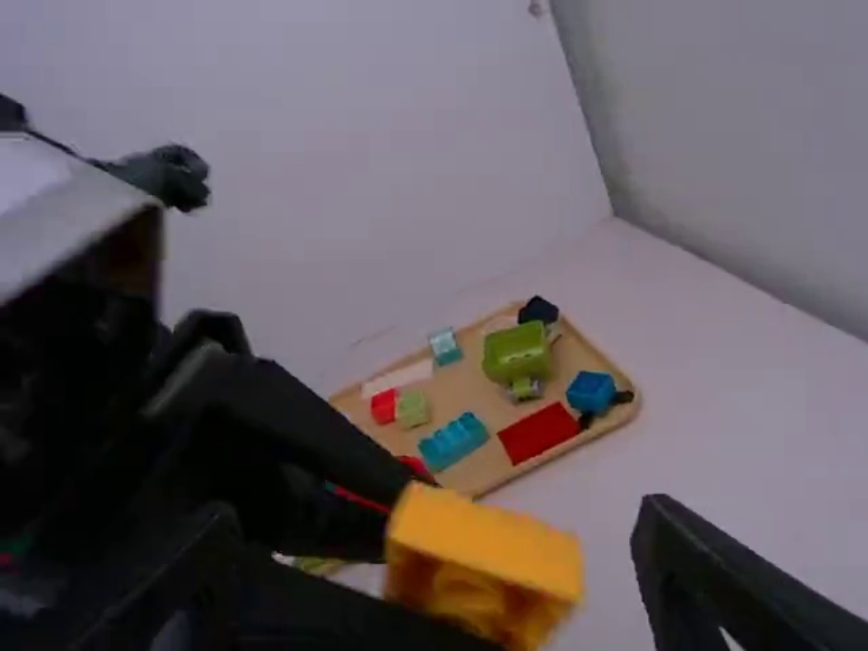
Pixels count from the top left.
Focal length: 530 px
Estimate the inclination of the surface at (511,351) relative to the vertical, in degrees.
81 degrees
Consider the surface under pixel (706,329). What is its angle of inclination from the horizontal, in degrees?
0 degrees
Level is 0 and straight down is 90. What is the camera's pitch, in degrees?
26 degrees
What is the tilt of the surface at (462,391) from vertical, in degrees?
90 degrees
